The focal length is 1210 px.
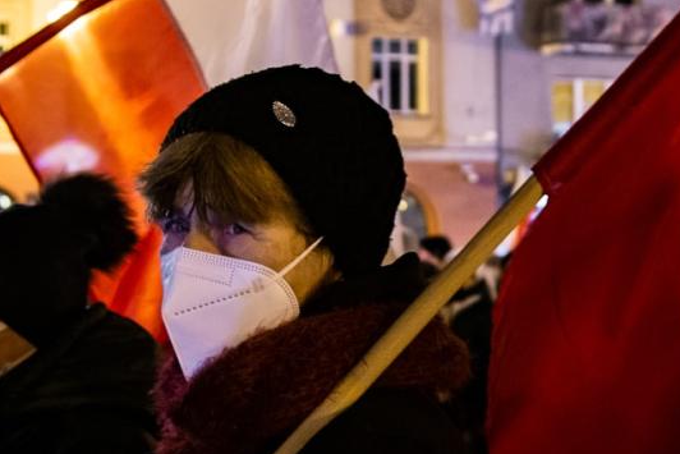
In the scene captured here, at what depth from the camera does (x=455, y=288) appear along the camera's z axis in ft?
6.70

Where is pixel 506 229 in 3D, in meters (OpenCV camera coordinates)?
(0.31, 0.00, 2.20)

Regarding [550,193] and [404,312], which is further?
[550,193]

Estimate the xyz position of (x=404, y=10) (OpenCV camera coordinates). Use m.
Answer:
(1.33, -4.43, 24.98)

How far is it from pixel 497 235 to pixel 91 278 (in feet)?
5.52

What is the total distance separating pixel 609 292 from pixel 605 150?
0.30 meters

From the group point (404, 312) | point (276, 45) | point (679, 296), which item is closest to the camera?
point (404, 312)

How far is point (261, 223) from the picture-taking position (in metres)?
1.93

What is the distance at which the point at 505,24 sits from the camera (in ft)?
80.4

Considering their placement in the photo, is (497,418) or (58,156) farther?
(58,156)

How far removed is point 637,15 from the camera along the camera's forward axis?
26526mm

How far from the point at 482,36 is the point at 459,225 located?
13.2 ft

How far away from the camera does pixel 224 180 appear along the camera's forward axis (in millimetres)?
1897

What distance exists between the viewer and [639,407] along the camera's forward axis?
225 centimetres

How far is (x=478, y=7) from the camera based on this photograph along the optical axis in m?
25.4

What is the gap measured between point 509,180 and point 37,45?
70.0 feet

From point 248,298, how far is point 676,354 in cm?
87

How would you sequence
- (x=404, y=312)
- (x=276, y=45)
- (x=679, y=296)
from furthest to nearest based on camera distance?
1. (x=276, y=45)
2. (x=679, y=296)
3. (x=404, y=312)

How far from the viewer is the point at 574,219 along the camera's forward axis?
2432 millimetres

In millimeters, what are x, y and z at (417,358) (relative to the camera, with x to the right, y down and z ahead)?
(122, 207, 1892)

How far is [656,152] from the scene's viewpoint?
7.90 feet

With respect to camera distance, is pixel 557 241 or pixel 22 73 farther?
pixel 22 73

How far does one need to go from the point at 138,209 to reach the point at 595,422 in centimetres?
243
